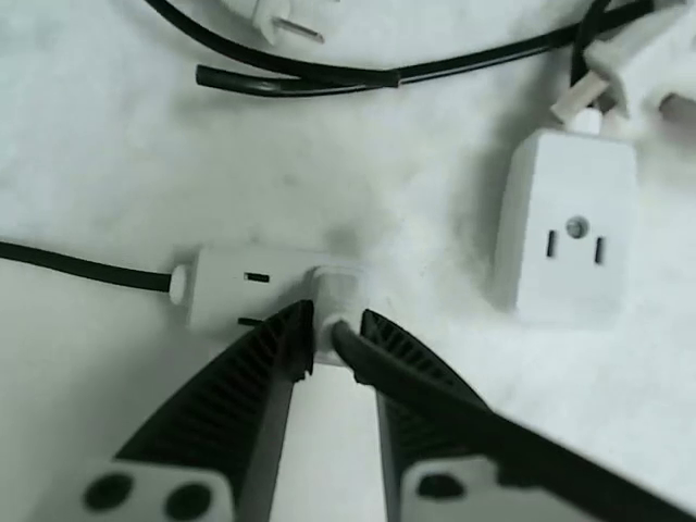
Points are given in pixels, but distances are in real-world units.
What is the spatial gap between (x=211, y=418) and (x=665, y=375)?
12.3 cm

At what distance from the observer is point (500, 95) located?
13.5 centimetres

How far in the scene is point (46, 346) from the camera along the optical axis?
146 millimetres

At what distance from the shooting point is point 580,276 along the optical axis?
0.134 m

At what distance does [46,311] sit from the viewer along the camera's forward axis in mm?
145

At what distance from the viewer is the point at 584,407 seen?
0.140 m

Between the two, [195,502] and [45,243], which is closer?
[195,502]

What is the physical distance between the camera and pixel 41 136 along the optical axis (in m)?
0.142

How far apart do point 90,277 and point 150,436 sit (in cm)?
7.2

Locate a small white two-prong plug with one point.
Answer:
(335, 297)

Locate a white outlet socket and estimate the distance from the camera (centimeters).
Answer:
[234,287], 13.8 centimeters

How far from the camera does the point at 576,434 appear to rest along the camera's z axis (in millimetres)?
141

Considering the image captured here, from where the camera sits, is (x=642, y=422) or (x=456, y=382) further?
(x=642, y=422)

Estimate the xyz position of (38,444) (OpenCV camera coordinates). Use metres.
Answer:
(-0.097, 0.055, 0.147)

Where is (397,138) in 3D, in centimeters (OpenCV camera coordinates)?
(1.1, -3.4, 13.8)

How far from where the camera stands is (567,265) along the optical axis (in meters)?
0.134

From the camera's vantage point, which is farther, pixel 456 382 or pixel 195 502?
pixel 456 382

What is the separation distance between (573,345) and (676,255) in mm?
38

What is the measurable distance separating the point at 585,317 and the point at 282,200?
0.297 ft
